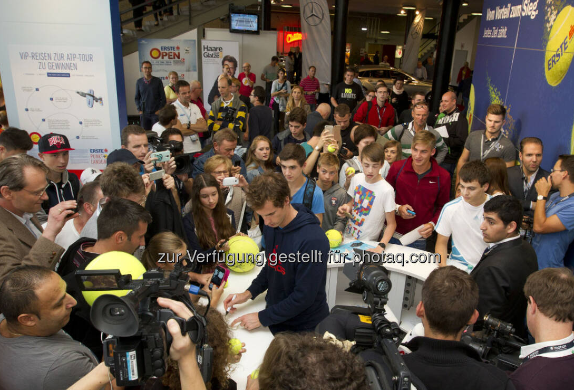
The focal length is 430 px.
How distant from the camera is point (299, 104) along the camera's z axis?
7056 mm

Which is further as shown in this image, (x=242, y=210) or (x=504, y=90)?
(x=504, y=90)

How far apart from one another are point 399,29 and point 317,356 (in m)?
25.4

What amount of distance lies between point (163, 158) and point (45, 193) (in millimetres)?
835

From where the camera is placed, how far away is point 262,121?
647 cm

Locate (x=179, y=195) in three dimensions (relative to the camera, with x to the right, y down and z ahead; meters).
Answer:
(-0.92, 0.01, 3.70)

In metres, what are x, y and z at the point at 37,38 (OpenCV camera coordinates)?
(-2.77, -1.73, 4.97)

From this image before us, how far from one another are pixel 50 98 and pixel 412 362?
5.13m

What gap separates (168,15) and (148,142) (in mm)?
8611

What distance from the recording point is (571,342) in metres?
1.69

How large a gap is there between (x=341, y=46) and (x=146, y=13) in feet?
15.7

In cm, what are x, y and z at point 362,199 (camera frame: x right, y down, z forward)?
(68, 4, 376)

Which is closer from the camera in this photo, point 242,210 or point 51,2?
point 242,210

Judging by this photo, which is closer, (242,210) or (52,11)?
(242,210)

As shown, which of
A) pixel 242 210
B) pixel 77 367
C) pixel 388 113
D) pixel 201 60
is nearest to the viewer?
pixel 77 367

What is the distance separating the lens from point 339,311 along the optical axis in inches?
76.9

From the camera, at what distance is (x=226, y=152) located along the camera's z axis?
440cm

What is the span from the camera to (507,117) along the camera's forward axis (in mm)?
5060

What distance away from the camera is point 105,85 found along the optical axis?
5.20 m

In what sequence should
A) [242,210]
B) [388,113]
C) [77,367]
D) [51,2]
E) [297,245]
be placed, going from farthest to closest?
[388,113]
[51,2]
[242,210]
[297,245]
[77,367]

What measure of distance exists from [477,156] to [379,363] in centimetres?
398

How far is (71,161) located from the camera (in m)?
5.32

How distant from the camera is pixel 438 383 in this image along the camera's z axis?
1.46m
